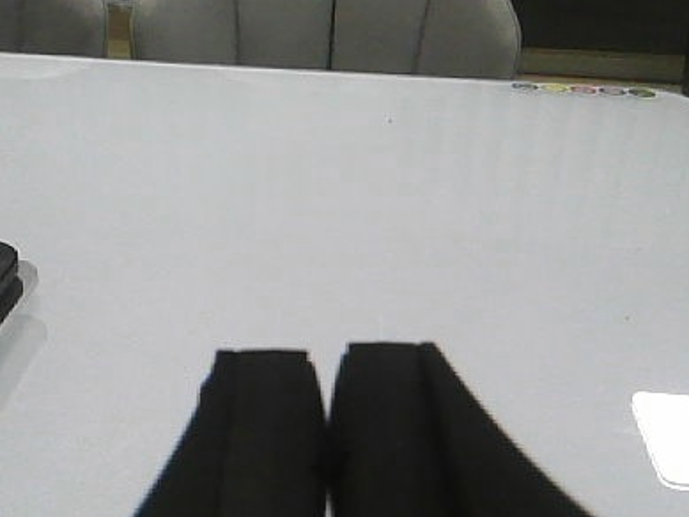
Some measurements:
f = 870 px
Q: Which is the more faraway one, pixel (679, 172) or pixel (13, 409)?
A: Pixel (679, 172)
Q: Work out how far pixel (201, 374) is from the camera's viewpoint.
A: 42.6 cm
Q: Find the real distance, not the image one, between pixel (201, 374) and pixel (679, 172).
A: 42.9 cm
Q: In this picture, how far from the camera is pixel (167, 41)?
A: 105.1 cm
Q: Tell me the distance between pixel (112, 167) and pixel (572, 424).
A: 37.9 cm
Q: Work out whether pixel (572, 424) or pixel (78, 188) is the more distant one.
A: Pixel (78, 188)
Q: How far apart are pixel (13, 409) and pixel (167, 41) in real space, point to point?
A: 74.1 cm
